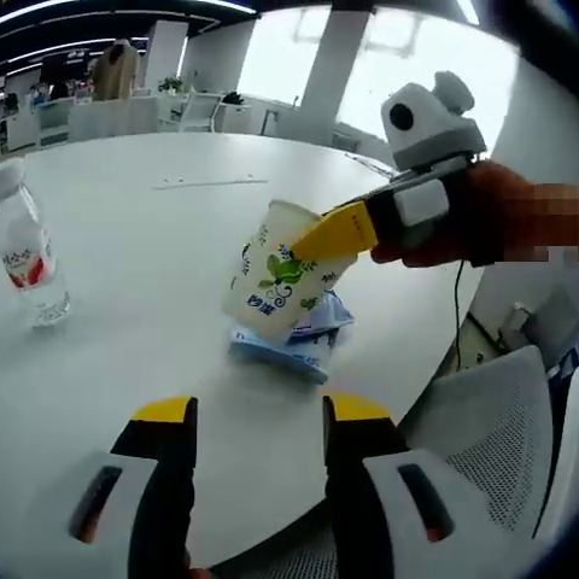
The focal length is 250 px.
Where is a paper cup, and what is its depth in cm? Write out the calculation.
Location: (275, 286)
Opposite edges: (247, 247), (320, 296)
Apparent size = sqrt((320 - 247)^2 + (296 - 247)^2) = 88 px
Physical size: about 5.6 cm
Distance from the camera = focal length * physical size / apparent size = 250 * 5.6 / 88 = 15.9 cm
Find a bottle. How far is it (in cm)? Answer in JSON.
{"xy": [48, 296], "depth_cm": 18.6}
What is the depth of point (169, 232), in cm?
37.4
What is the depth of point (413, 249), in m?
0.15
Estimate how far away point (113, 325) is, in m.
0.23
